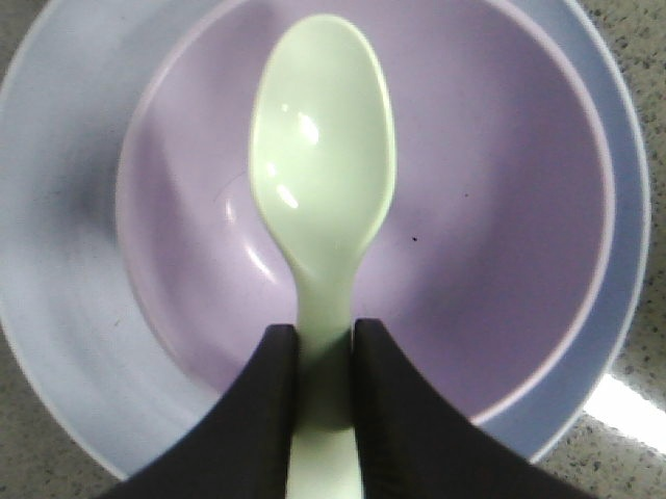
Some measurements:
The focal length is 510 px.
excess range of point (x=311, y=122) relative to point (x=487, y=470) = 5 cm
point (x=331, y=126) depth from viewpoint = 11 cm
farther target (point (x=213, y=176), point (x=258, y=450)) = point (x=213, y=176)
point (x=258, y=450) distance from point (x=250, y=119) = 12 cm
